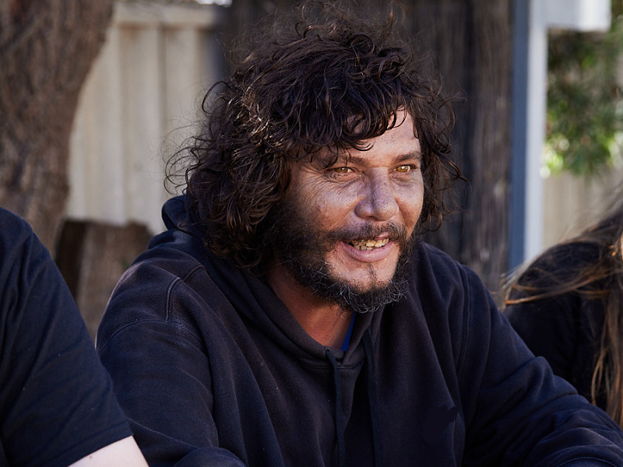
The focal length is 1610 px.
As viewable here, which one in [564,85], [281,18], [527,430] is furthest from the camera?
[564,85]

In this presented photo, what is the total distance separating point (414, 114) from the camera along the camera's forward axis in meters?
4.11

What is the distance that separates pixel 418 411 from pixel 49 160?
2776 mm

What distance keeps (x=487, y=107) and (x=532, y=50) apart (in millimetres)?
372

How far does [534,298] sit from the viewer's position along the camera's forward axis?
5.11 m

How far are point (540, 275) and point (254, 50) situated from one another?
1.39 metres

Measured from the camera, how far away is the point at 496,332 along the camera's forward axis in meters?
4.42

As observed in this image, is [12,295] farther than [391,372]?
No

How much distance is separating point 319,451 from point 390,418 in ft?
1.15

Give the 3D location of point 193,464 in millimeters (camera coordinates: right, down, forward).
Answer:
(-221, 432, 3012)

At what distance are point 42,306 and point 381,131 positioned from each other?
1.43 meters

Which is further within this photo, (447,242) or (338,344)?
(447,242)

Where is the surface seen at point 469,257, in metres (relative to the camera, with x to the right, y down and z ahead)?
(0.84, 0.13, 8.55)

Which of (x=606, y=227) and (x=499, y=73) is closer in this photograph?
(x=606, y=227)

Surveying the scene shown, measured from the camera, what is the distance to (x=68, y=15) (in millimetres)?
6207

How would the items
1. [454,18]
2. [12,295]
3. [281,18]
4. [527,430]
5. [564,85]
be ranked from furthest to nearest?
[564,85] → [454,18] → [281,18] → [527,430] → [12,295]

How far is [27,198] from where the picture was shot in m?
6.36

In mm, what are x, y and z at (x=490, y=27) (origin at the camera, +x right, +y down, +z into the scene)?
(909, -1048, 8180)

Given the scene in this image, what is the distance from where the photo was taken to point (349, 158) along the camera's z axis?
12.6 ft

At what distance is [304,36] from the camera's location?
13.8 ft

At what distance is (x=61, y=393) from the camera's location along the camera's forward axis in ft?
8.30

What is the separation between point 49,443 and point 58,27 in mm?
3874

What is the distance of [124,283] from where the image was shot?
3.69 meters
